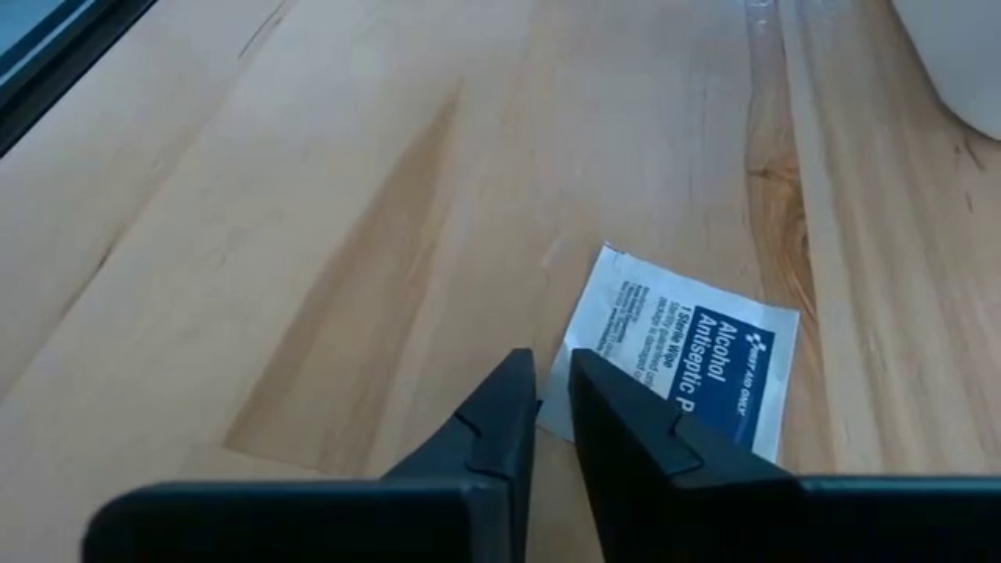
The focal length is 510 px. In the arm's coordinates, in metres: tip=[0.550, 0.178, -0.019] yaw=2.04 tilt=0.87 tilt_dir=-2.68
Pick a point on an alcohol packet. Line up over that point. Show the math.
Alcohol packet: pixel (687, 352)
Where the gripper would land: (559, 370)
Error right in the image ≈ 0.024 m
Error up in the image ≈ -0.001 m
Image right, in the arm's axes = (cos(yaw), sin(yaw)) = (cos(2.04), sin(2.04)) = (-0.452, 0.892)
Image up, in the arm's axes = (-sin(yaw), cos(yaw)) = (-0.892, -0.452)
Move = error right × image right + error up × image up = 0.024 × (-0.452, 0.892) + (-0.001) × (-0.892, -0.452) = (-0.010, 0.022) m
New position = tip + move = (0.550, 0.178) + (-0.010, 0.022) = (0.540, 0.200) m
Length of the move = √((-0.010)² + 0.022²) = 0.024 m
Lined up before the move (within 0.02 m)? 0.024 ≥ 0.02, so no
